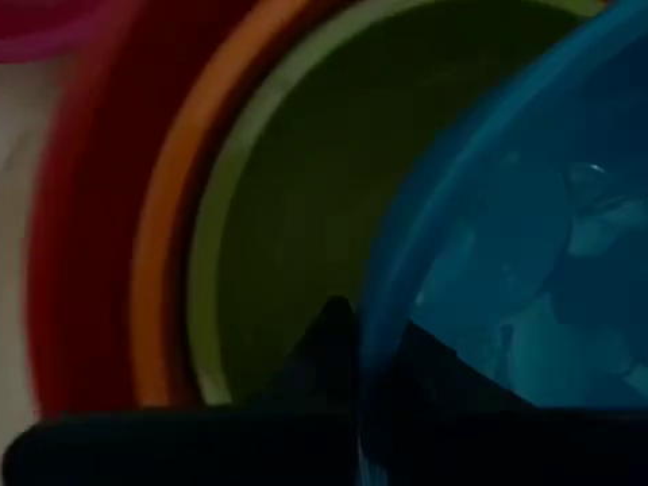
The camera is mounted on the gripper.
Estimate how far from the lens the spot at pixel (587, 361) is. Give it in cm.
approx. 12.2 cm
Between the blue bowl at (570, 243) and the spot at pixel (299, 226), which is further from where the shot was taken?
the spot at pixel (299, 226)
how far away is the spot at pixel (119, 242) from the spot at pixel (145, 232)
Give it in cm.
approx. 0.6 cm
What's the camera's distance to the orange bowl at (172, 203) in cm?
approx. 10.3 cm
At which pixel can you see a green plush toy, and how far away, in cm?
not found
